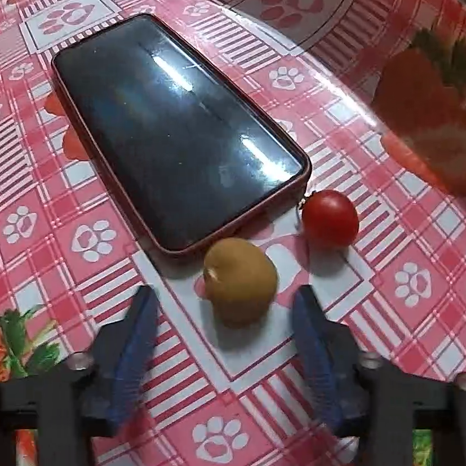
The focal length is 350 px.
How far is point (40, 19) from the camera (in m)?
0.224
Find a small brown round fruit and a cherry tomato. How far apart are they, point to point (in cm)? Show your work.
Small brown round fruit: at (241, 281), depth ≈ 10.6 cm
Cherry tomato: at (329, 217), depth ≈ 12.0 cm
Difference in the image plane ≈ 3.8 cm
Depth difference = 12.0 − 10.6 = 1.4 cm
Total distance = √(difference in the image plane² + depth difference²) = √(3.8² + 1.4²) = 4.0 cm
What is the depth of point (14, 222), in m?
0.139
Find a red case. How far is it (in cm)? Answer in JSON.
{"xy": [175, 133], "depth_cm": 14.8}
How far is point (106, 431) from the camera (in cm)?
6.3
